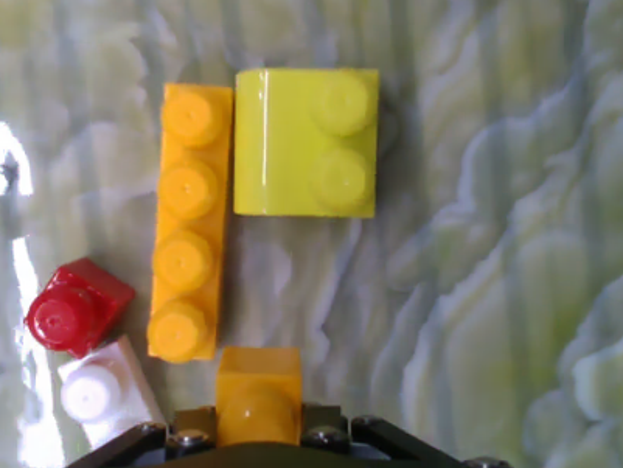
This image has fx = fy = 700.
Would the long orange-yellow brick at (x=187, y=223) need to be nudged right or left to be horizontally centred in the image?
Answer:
right
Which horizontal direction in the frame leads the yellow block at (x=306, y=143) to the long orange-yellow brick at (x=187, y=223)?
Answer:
left
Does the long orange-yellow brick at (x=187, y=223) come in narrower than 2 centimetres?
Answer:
No.
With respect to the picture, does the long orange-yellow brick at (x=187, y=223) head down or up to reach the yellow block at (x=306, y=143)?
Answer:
up
